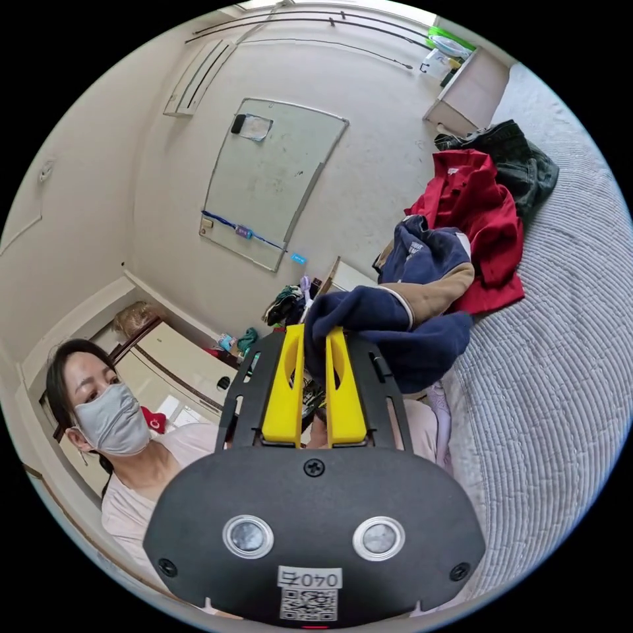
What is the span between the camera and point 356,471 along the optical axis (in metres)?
0.042

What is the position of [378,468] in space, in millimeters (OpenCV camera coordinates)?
(18, 42, 42)

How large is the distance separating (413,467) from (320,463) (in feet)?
0.095

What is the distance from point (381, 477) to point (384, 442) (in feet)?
0.051

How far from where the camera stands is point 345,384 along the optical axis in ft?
0.250

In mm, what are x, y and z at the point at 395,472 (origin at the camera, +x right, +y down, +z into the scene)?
(24, 44, 41)

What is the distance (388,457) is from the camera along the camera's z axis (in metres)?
0.045

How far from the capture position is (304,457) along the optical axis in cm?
4.6

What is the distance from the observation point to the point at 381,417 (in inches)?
2.47

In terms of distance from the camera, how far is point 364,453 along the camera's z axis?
4.6cm

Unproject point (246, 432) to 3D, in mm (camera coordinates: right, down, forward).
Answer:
(-25, 39, 57)

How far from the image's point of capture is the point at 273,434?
58 millimetres

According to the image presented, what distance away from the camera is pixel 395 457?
0.145 feet

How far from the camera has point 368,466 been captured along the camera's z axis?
0.043m
